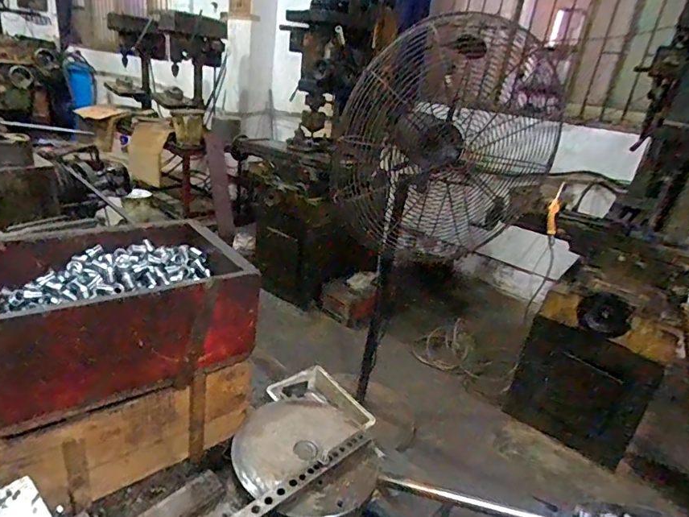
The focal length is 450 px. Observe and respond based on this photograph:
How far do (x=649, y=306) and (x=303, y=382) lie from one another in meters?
1.521

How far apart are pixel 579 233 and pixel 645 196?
29.9 centimetres

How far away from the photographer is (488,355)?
8.087ft

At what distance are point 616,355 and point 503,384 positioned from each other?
0.612 meters

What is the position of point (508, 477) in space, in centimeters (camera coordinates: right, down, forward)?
(61.2, 82.5, 176.7)

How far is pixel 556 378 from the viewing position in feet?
6.465

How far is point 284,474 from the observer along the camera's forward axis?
55.8 centimetres

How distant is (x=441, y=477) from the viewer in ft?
5.689

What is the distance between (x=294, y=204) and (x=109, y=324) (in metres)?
2.139

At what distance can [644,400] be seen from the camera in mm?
1882

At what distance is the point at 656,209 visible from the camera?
6.129 ft

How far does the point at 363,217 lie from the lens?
8.292ft

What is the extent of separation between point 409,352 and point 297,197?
1.054 metres

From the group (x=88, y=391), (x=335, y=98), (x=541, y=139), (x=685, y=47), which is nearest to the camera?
(x=88, y=391)

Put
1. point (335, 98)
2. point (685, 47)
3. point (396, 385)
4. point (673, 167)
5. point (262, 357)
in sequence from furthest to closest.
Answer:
point (335, 98) > point (396, 385) > point (673, 167) > point (685, 47) > point (262, 357)

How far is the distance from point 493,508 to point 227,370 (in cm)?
40.7

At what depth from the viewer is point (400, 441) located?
1771 mm

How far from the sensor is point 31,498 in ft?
1.355

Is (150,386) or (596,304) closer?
(150,386)

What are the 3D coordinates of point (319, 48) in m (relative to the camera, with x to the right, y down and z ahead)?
(-0.126, -1.026, 2.212)

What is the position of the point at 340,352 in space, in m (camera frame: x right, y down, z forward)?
(-0.031, 0.503, 2.439)

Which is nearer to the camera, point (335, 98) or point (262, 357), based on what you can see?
point (262, 357)

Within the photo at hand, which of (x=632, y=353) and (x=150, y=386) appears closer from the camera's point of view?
(x=150, y=386)
